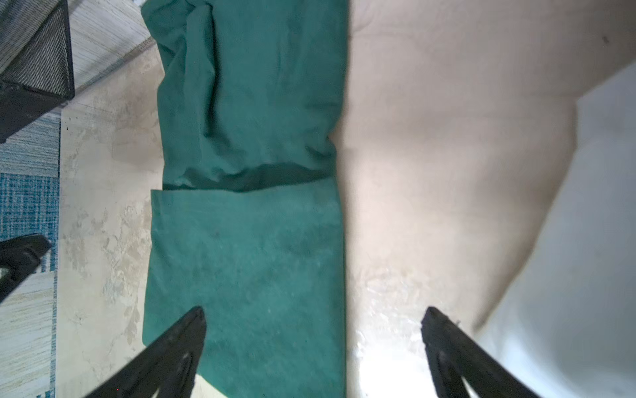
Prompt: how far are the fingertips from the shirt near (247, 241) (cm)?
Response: 12.9 centimetres

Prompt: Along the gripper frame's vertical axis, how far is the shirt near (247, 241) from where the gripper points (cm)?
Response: 4.1 centimetres down

